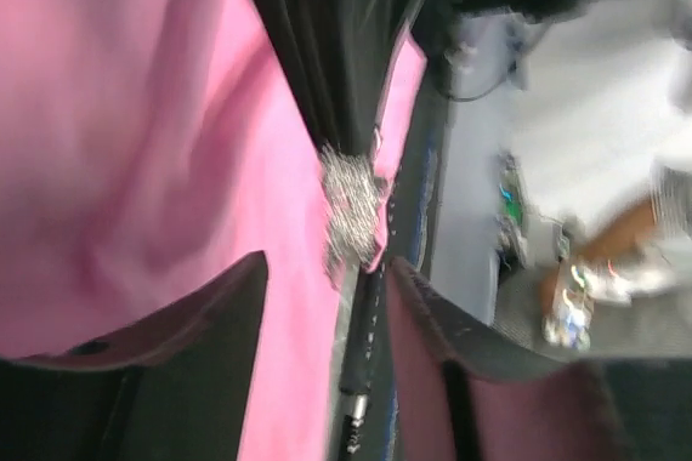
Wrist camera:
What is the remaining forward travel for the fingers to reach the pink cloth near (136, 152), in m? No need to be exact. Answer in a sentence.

Along where the gripper points, the separation between its tips and the pink cloth near (136, 152) is 0.03 m.

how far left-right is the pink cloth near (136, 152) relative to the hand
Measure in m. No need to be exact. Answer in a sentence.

Laterally, the pink cloth near (136, 152) lies away from the gripper tips by 0.06 m left.

